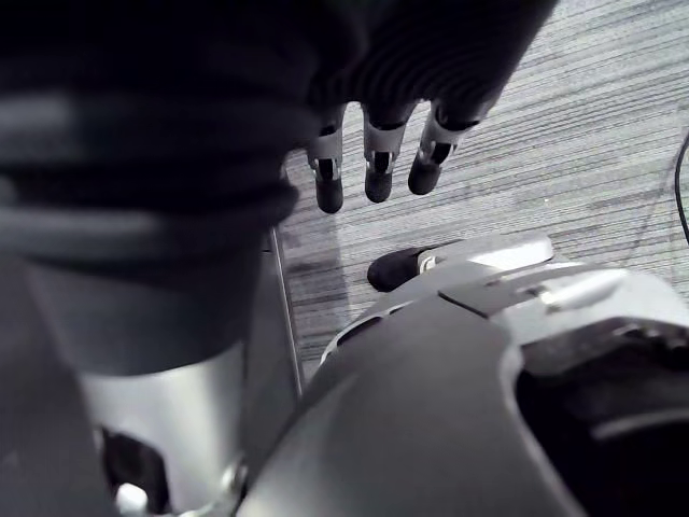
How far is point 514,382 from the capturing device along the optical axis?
0.070 metres

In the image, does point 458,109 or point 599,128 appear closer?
point 458,109

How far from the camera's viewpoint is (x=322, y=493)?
2.56 inches

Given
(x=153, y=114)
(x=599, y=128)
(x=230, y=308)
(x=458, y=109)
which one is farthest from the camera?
(x=599, y=128)

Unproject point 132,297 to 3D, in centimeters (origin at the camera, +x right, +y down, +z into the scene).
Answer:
(-3.2, 0.5, 5.1)

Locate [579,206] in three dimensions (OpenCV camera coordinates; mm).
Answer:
(366, -94, 484)

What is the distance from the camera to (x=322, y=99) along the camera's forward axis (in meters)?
0.065

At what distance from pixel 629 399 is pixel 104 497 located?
23.0cm

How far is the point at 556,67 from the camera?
492mm

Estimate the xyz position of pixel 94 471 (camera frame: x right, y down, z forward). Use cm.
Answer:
(-12.6, 10.6, 16.8)

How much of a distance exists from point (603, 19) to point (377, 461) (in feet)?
2.277

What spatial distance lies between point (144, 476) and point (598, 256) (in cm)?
59.9

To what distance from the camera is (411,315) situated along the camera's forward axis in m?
0.090

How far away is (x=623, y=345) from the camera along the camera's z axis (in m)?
0.072

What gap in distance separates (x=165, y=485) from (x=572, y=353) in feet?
0.297

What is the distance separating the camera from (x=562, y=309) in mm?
66

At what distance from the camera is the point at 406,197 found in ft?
1.892

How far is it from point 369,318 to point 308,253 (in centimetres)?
54.0

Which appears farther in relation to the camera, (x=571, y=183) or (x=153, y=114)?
(x=571, y=183)

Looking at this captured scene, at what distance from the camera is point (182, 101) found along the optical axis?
0.138ft

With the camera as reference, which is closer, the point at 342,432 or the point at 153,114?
the point at 153,114

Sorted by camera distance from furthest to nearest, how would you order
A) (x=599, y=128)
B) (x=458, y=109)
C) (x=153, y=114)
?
(x=599, y=128)
(x=458, y=109)
(x=153, y=114)

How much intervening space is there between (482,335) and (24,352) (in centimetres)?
20.0
